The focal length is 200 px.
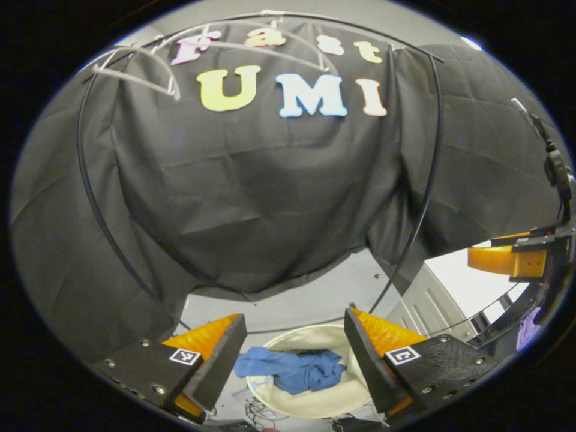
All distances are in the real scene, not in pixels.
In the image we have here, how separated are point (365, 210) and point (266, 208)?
0.64 meters

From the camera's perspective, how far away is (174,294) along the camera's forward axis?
1.11m

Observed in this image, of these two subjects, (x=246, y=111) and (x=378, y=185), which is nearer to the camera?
(x=246, y=111)

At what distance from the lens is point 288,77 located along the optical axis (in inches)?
28.73

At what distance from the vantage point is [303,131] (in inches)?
33.83

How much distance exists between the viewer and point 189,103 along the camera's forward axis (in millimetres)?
686

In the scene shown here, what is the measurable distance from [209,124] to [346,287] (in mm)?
1397

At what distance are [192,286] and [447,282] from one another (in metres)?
1.55

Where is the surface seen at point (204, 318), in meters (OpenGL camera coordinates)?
(-0.593, -0.813, -1.078)

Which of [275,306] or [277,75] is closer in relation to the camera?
[277,75]

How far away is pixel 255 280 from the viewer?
1260 mm

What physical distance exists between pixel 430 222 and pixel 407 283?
1.891ft

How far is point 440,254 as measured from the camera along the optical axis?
90.4 cm

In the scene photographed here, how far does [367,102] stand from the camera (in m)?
0.85

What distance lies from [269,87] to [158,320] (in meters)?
1.58

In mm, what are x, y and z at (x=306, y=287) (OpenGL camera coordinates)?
(132, -573, -1270)

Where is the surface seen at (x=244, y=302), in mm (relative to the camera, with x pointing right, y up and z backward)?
(-312, -688, -1204)

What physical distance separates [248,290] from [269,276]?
0.669 ft

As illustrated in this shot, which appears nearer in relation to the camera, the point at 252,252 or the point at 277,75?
the point at 277,75

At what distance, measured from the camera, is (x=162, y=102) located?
2.126 feet

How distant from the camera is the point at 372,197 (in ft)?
3.73
